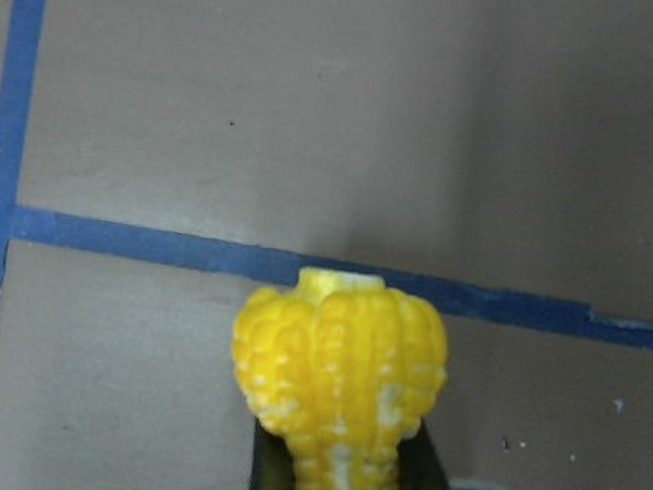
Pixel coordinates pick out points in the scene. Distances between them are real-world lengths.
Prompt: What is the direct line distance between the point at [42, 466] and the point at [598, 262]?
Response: Somewhere around 174 mm.

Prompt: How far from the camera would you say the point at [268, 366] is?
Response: 147 mm from the camera.

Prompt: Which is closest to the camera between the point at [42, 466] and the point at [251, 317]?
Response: The point at [251, 317], I think.

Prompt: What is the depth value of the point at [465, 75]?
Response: Looks like 201 mm.

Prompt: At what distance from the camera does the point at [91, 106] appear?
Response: About 200 mm.

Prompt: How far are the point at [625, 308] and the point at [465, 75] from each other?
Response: It comes to 81 mm.

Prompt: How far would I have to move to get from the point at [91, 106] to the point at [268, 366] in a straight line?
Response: I get 102 mm.

